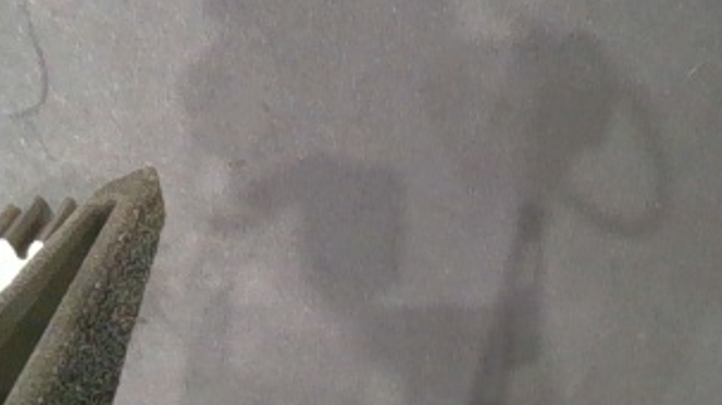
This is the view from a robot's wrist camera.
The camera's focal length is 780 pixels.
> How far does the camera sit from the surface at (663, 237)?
About 26 centimeters.
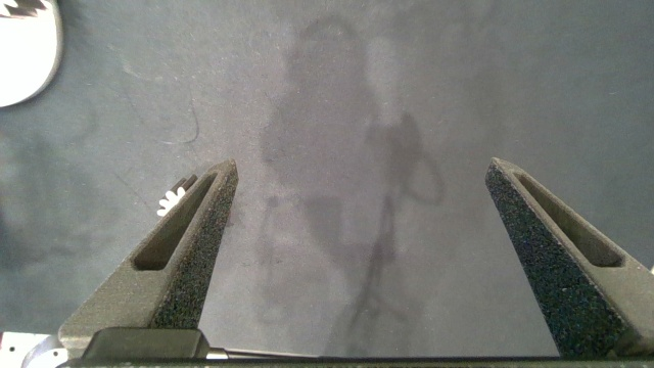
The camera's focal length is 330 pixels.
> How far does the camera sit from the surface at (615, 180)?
About 29 centimeters.
